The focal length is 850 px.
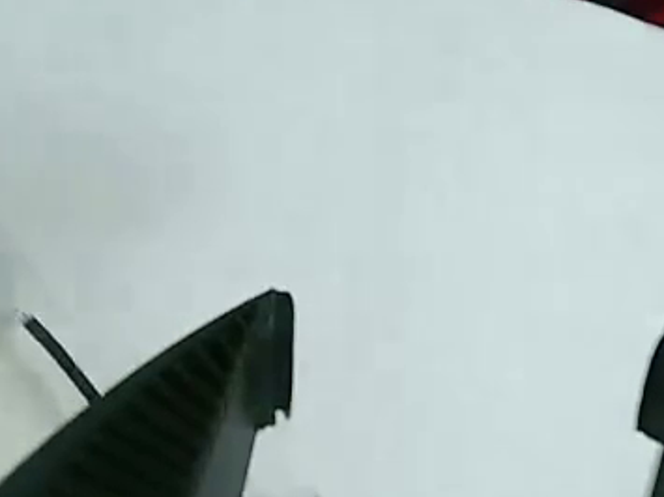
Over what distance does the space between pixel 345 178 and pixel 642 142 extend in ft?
0.444

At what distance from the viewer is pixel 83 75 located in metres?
0.308

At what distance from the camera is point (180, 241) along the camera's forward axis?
0.983 ft

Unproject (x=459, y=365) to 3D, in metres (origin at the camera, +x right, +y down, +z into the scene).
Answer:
(0.046, 0.042, 0.312)

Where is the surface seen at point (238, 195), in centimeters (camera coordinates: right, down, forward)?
(-3.4, -1.9, 30.9)

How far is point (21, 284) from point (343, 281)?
109 mm

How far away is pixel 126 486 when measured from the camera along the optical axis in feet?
0.297

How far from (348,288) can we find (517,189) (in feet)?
0.271

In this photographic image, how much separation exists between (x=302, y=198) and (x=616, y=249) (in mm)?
129

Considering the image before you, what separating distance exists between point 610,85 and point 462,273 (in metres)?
0.116

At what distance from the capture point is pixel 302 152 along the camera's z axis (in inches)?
12.55

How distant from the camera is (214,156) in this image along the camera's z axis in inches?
12.25

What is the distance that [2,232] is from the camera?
0.917 ft

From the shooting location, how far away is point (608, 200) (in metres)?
0.347

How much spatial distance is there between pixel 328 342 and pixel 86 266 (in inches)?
3.42

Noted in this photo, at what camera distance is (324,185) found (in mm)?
317

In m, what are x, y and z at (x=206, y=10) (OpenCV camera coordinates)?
(-0.049, -0.094, 0.328)

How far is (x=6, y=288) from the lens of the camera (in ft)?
0.906
